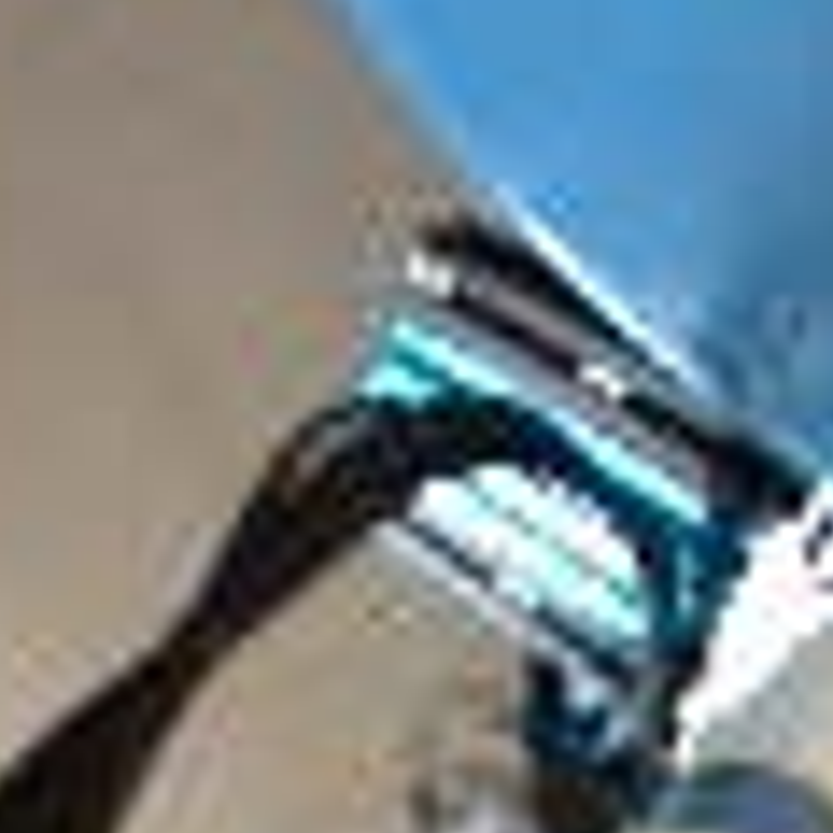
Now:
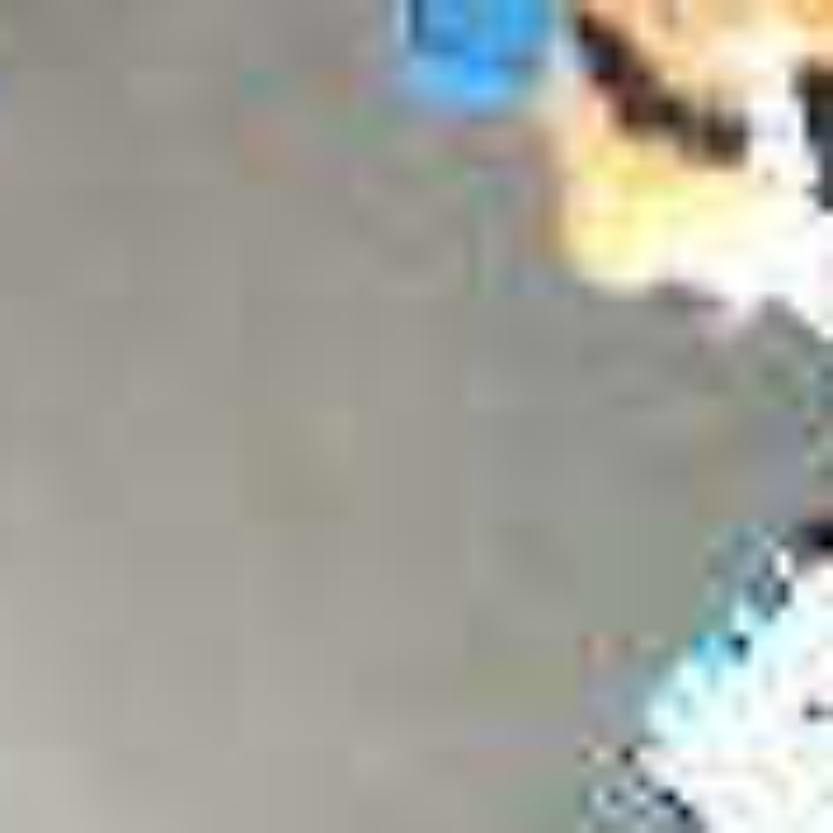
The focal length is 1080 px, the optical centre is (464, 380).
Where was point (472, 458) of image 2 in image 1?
[337, 302]
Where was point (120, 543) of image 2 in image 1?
[57, 476]
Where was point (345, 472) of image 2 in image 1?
[231, 348]
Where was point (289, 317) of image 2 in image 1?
[146, 216]
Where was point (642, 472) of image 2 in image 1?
hidden
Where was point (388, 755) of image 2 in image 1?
[337, 607]
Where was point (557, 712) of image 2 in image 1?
hidden
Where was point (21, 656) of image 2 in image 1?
[2, 611]
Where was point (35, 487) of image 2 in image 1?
out of view
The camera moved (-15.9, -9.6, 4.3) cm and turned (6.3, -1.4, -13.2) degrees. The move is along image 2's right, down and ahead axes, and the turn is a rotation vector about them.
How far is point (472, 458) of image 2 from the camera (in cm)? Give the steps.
Match in image 1: (337, 302)
Lens distortion: small
Without the rotation = (337, 302) rotated by (-6.3, 1.4, 13.2) degrees = (371, 396)
Shift in x = 371 - 472 = -101 px
Pixels from centre = 371 - 464 = -93 px
Depth = (focal length · move right - pixels from centre · move ahead) / shift = (1080 · (-15.9) - (-93) · 4.3) / (-101) = (-17172 - (-399.9)) / (-101) = -16772.1 / (-101) = 166.1 cm
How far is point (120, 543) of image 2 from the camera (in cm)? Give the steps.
Match in image 1: (57, 476)
Lens distortion: too large to triangulate
Depth by eye ≈ 228.7 cm
